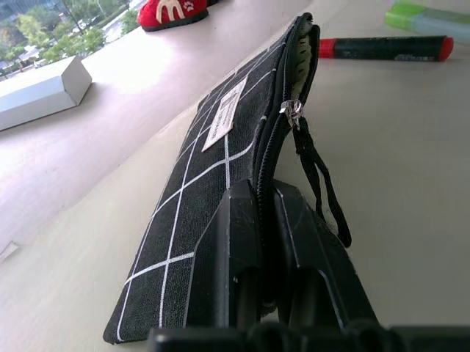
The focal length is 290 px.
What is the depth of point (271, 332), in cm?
5.1
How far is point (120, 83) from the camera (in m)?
0.390
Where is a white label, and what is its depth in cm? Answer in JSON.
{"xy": [228, 113], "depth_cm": 15.3}
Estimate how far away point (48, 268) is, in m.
0.193
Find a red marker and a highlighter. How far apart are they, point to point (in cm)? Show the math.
Red marker: at (385, 49), depth ≈ 23.8 cm
Highlighter: at (429, 16), depth ≈ 25.7 cm
Gap in the image plane ≈ 6.4 cm
Depth gap = 25.7 - 23.8 = 1.9 cm
Distance = √(gap in the image plane² + depth gap²) = √(6.4² + 1.9²) = 6.7 cm
